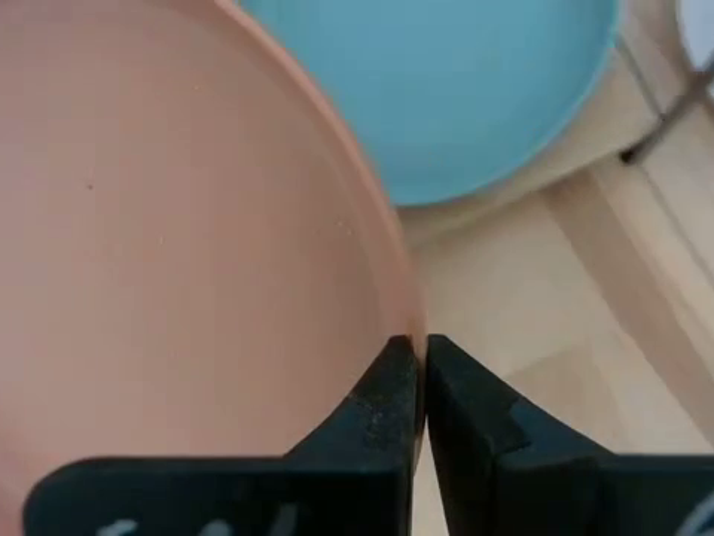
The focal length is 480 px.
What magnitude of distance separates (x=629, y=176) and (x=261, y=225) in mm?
213

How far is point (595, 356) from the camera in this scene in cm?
24.8

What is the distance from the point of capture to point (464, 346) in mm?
271

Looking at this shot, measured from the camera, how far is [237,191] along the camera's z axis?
0.408 ft

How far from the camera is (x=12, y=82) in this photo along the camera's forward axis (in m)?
0.134

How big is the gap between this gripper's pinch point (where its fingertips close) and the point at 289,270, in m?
0.041

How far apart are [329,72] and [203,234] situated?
6.52 inches

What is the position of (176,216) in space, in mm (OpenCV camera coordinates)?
(-48, -14, 131)

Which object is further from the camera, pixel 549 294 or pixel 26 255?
pixel 549 294

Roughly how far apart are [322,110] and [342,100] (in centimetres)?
16.1

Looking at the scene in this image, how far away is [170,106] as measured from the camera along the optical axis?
0.410 feet

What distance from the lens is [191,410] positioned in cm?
14.0

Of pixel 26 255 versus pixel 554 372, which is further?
pixel 554 372

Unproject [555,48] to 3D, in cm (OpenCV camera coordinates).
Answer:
(9.2, -10.2, 21.9)

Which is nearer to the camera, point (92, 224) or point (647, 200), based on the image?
point (92, 224)

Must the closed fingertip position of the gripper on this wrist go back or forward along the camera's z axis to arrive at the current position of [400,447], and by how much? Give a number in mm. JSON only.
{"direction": "back", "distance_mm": 48}

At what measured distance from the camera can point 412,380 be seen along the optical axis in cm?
8.3

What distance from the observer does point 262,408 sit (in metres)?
0.132

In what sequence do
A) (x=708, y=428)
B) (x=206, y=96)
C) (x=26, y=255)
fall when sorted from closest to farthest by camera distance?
(x=206, y=96) → (x=26, y=255) → (x=708, y=428)

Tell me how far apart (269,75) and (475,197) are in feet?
0.456

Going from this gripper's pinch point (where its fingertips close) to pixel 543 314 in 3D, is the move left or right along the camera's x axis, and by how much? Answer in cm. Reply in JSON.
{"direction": "right", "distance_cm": 8.6}

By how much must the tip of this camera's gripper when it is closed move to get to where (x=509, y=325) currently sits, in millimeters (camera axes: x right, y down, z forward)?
(69, 13, 155)

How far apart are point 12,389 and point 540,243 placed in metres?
0.240

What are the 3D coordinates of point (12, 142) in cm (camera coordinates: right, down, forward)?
(-9.6, -3.5, 13.9)

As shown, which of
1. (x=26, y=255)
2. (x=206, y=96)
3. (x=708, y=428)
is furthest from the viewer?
(x=708, y=428)

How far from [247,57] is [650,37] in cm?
23.5

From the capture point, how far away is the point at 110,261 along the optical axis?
0.457 feet
